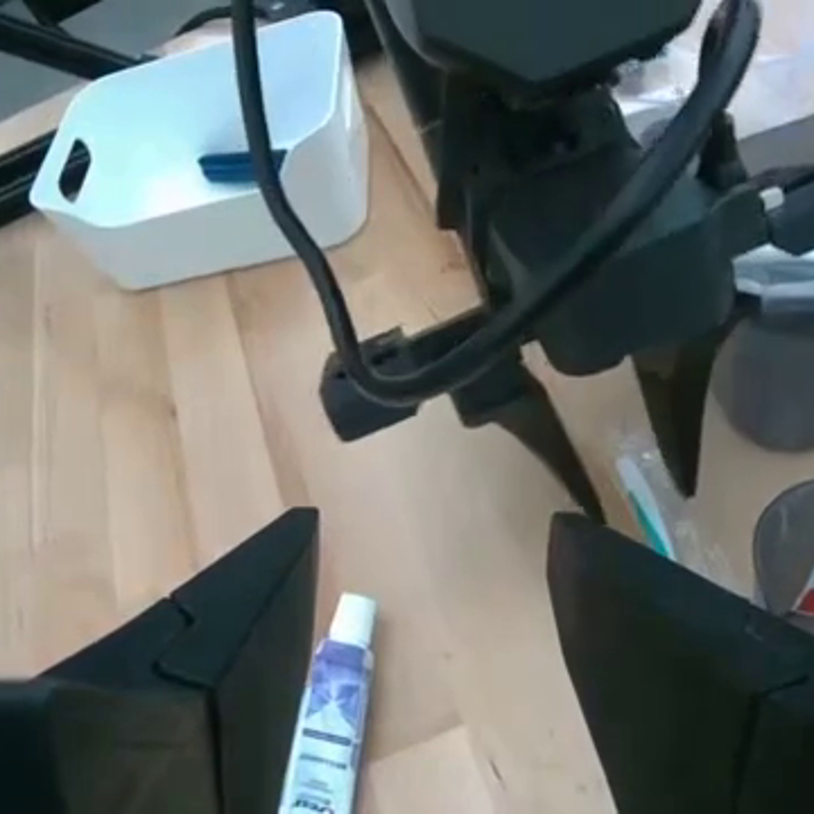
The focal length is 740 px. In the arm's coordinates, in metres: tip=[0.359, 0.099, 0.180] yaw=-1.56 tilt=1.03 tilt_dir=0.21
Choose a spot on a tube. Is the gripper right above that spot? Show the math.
Tube: pixel (322, 776)
Going straight down, the gripper lands at: (577, 778)
Error right in the picture ≈ -0.092 m
Error up in the picture ≈ 0.003 m
Picture right, in the arm's axes = (cos(yaw), sin(yaw)) = (cos(-1.56), sin(-1.56)) = (0.011, -1.000)
Picture up, in the arm's axes = (-sin(yaw), cos(yaw)) = (1.000, 0.011)
Move = error right × picture right + error up × picture up = -0.092 × (0.011, -1.000) + 0.003 × (1.000, 0.011) = (0.002, 0.092) m
Goal = tip + move = (0.359, 0.099) + (0.002, 0.092) = (0.361, 0.191) m
Distance to move = √(0.002² + 0.092²) = 0.092 m
Lined up (within 0.02 m)? 0.092 ≥ 0.02, so no
